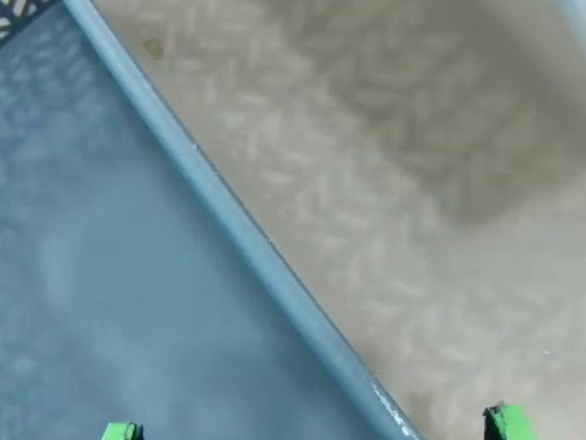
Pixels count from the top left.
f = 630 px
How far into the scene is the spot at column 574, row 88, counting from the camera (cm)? I'd say 25.1 cm.
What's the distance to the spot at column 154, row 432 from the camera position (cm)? The spot at column 154, row 432 sits about 25.4 cm away.
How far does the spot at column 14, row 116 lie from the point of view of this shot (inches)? About 11.4 in from the camera.
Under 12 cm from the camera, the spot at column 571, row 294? No
